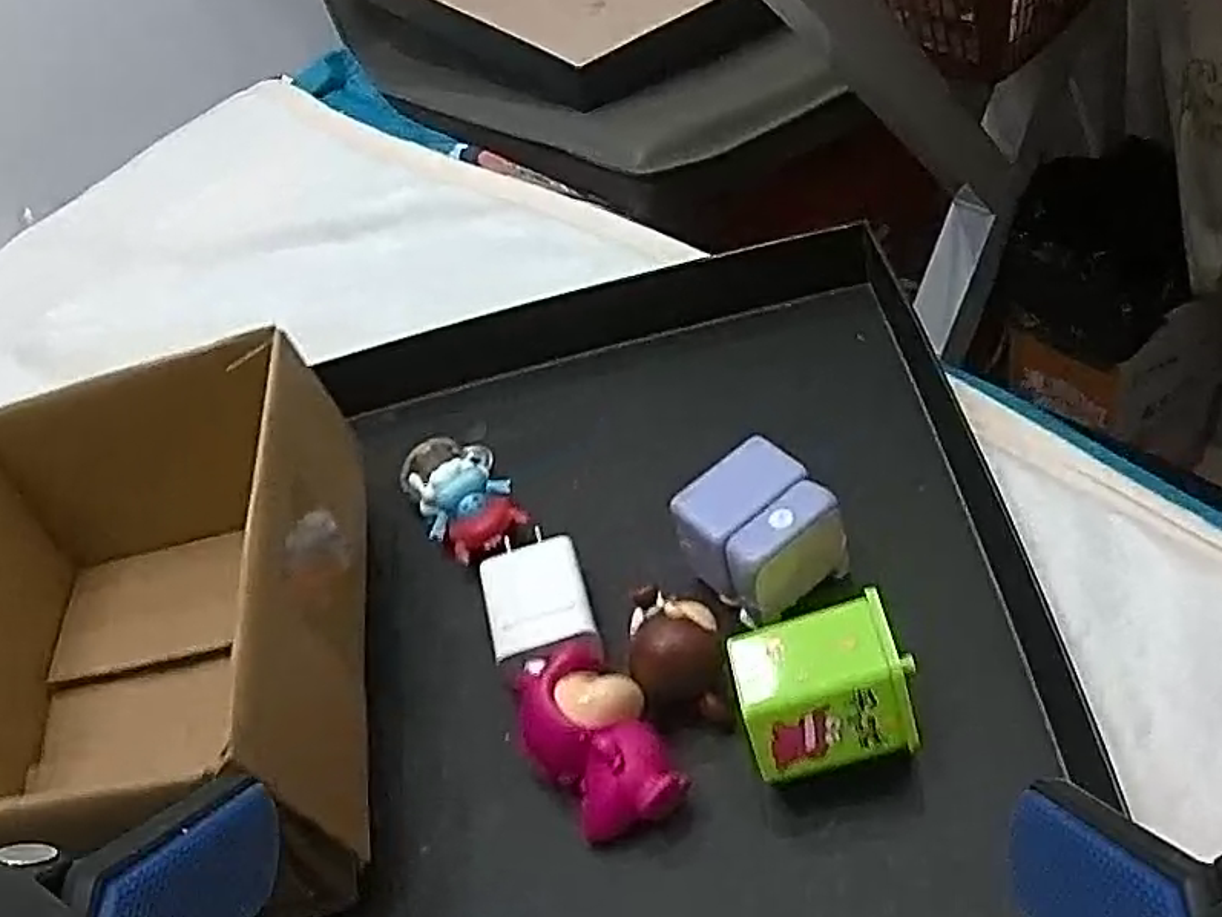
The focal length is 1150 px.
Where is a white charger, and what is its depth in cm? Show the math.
Pixel: (535, 600)
Endpoints: (487, 612), (585, 586)
Apparent span = √((585 − 487)² + (612 − 586)²) = 101 px
True span ≈ 3.7 cm
Depth = focal length × true span / apparent span = 1150 × 3.7 / 101 = 42.1 cm
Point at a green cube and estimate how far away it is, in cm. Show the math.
Pixel: (831, 712)
Endpoints: (737, 723), (913, 664)
Apparent span = √((913 − 737)² + (723 − 664)²) = 186 px
True span ≈ 5.4 cm
Depth = focal length × true span / apparent span = 1150 × 5.4 / 186 = 33.4 cm
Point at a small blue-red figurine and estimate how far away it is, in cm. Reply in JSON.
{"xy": [463, 497], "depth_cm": 44.9}
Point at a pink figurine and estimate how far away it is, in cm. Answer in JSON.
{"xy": [601, 750], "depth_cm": 35.0}
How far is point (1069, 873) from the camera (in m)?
0.11
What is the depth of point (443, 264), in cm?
61.0
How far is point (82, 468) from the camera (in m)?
0.45
